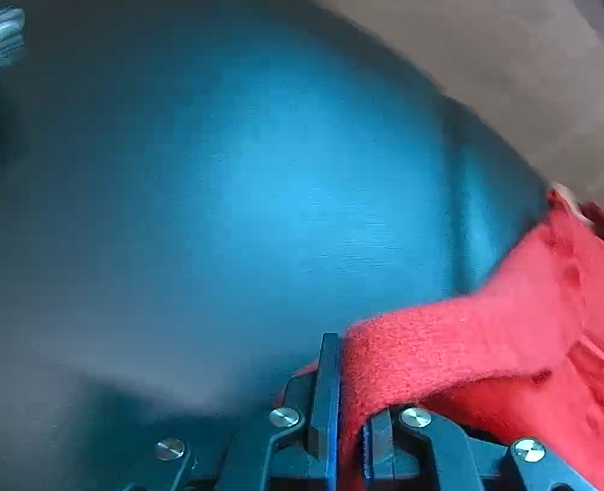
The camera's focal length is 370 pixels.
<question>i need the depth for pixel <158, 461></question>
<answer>6.8 centimeters.</answer>
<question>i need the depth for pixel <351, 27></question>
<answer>36.9 centimeters.</answer>
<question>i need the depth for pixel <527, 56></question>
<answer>51.2 centimeters.</answer>
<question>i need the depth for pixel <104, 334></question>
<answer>14.1 centimeters.</answer>
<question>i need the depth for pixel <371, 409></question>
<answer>9.4 centimeters.</answer>
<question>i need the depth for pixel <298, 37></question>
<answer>30.5 centimeters.</answer>
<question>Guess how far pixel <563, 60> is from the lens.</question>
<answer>48.8 centimeters.</answer>
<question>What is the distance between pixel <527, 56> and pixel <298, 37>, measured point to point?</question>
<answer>47.5 centimeters.</answer>
